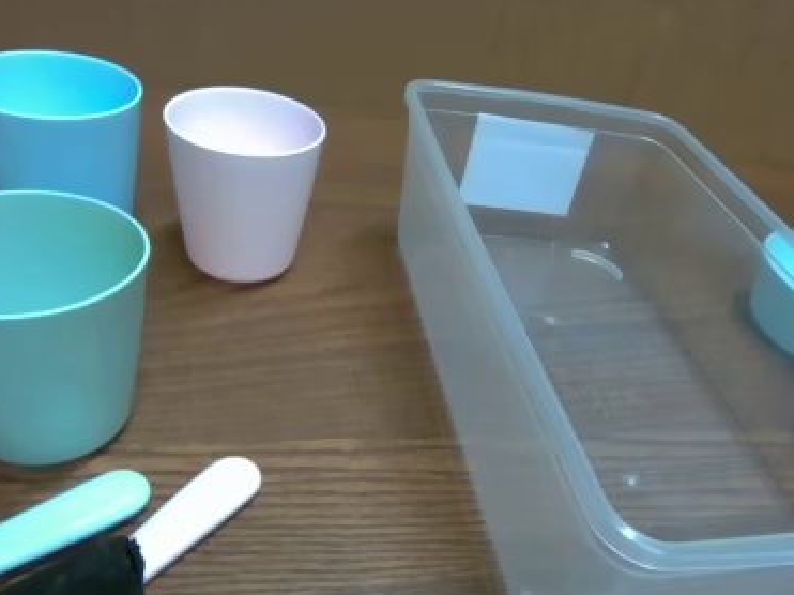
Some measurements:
If the photo were rotated a quarter turn clockwise, would the container located at (668, 510) end up nearer the bottom or top?
bottom
Camera's-eye view: which sideways move, left or right, would carry the gripper clear of the white cup located at (245, 133)?
right
Is it false that the container located at (668, 510) sits right of the photo's centre?
no
